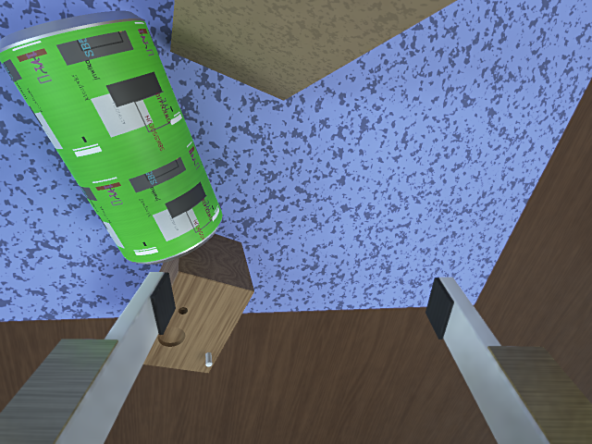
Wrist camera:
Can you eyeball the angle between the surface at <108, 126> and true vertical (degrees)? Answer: 84 degrees
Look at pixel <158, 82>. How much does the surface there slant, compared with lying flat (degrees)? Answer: 64 degrees
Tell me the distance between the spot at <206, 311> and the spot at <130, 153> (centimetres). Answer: 10.7 cm
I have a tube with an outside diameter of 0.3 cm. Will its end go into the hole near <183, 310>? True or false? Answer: True
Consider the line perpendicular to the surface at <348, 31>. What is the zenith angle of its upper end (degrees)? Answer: 72 degrees
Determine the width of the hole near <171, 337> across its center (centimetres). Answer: 1.7 cm
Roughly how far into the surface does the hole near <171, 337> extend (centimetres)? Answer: 0.3 cm
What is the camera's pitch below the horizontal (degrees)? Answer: 59 degrees
